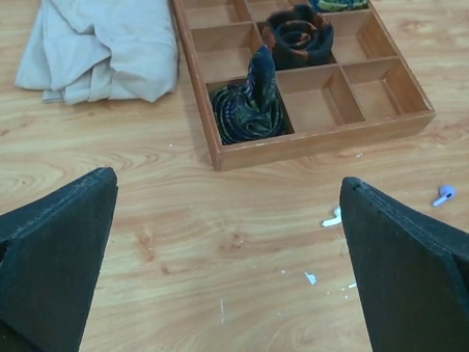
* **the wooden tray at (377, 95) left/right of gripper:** right
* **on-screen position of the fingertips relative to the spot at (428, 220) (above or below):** above
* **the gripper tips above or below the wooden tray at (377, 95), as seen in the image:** below
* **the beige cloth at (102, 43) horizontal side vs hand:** left
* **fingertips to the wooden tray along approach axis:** 12 inches
